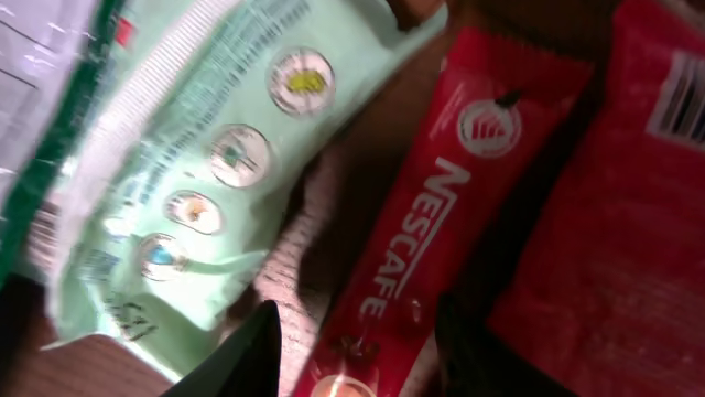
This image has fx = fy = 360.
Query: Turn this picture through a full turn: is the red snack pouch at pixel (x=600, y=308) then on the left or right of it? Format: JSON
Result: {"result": "right"}
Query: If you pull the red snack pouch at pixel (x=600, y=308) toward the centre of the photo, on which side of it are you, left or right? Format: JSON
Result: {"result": "left"}
